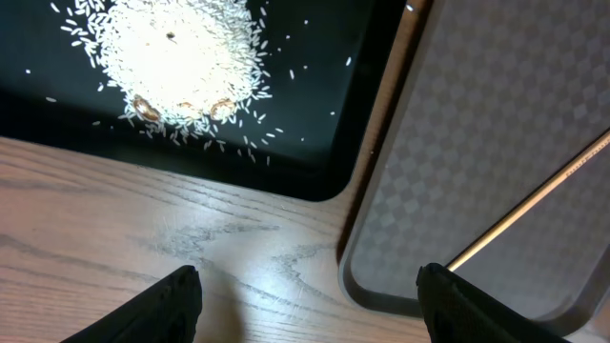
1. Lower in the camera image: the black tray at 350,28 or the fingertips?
The fingertips.
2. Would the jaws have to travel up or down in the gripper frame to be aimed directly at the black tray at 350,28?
Up.
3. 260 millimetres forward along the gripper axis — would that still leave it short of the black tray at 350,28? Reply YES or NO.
NO.
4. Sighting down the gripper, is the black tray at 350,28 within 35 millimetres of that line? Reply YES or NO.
NO.
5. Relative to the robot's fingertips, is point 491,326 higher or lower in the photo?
Lower.
